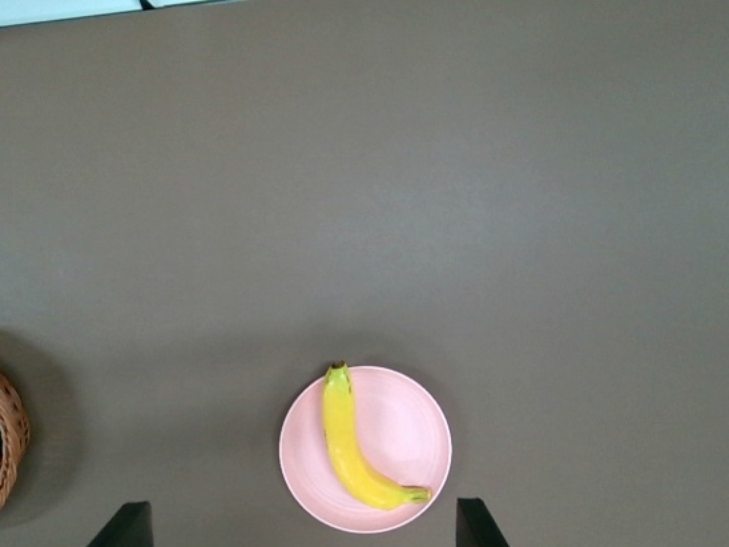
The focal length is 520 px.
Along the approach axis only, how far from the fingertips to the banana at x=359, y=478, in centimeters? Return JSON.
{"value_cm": 40.4}
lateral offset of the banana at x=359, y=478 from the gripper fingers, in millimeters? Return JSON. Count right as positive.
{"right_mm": 39}
